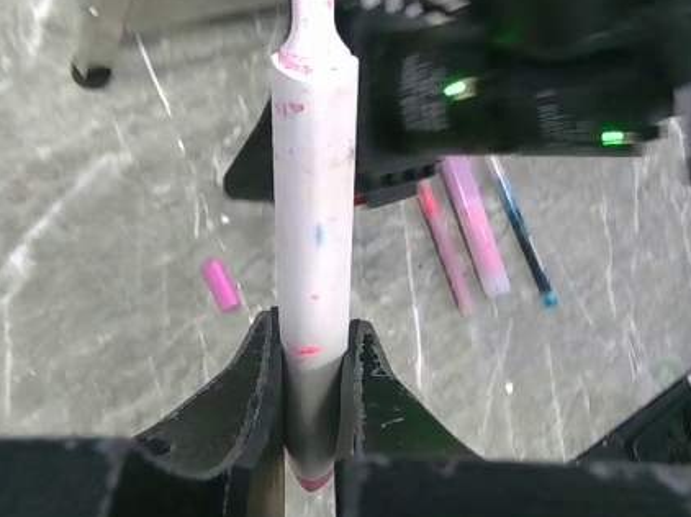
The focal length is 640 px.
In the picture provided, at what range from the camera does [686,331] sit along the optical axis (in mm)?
608

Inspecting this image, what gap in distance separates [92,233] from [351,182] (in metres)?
0.307

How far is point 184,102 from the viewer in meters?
0.421

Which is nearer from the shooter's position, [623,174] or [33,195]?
[33,195]

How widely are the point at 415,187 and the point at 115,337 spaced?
18.5cm

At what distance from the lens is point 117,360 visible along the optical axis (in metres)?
0.353

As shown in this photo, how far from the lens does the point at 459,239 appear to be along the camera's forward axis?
1.644ft

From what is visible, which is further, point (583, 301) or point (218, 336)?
point (583, 301)

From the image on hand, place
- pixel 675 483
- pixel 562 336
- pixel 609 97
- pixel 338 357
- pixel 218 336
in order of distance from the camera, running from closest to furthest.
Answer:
pixel 675 483 → pixel 338 357 → pixel 609 97 → pixel 218 336 → pixel 562 336

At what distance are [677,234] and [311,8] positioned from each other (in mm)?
663

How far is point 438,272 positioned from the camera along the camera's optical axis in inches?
18.95

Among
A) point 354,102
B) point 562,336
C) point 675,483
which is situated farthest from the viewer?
point 562,336

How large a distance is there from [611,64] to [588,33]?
2.3 centimetres

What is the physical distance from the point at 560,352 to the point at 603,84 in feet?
1.128

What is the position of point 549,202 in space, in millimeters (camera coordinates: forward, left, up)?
(567, -181, 50)

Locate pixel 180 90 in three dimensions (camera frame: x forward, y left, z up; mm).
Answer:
(423, 109, 111)

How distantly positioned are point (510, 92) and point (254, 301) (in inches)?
8.87

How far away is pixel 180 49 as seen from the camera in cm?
43.2

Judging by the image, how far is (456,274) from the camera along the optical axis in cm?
48.2

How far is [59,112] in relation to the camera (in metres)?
0.380

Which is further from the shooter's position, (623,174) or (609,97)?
(623,174)

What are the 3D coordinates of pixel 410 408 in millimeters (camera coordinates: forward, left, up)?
(90, -9, -21)

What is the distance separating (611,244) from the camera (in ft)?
1.943
